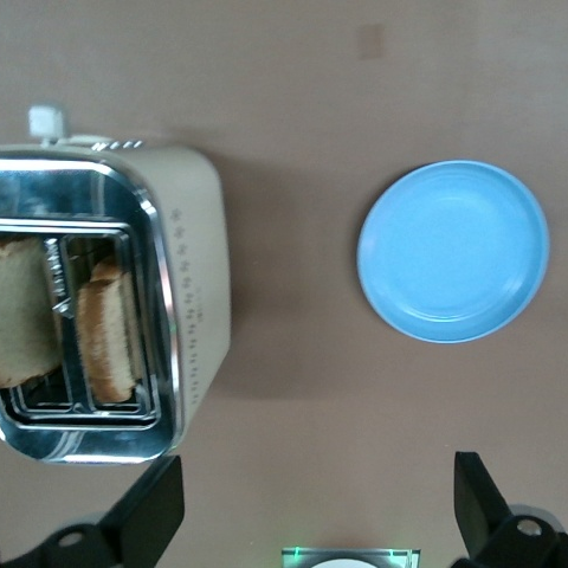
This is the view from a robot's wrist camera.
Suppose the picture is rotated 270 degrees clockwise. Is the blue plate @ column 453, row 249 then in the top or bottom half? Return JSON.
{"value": "top"}
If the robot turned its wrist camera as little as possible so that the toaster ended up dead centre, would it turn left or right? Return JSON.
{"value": "left"}
